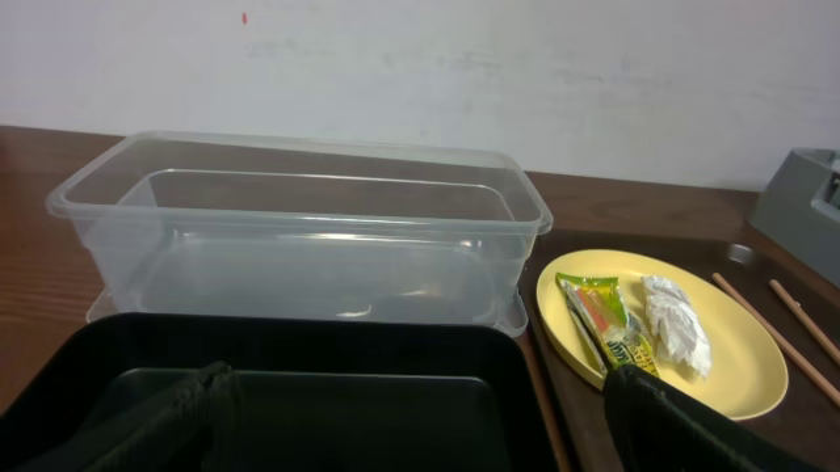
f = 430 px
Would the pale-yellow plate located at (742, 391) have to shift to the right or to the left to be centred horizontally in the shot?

left

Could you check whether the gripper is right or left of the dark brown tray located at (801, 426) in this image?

left

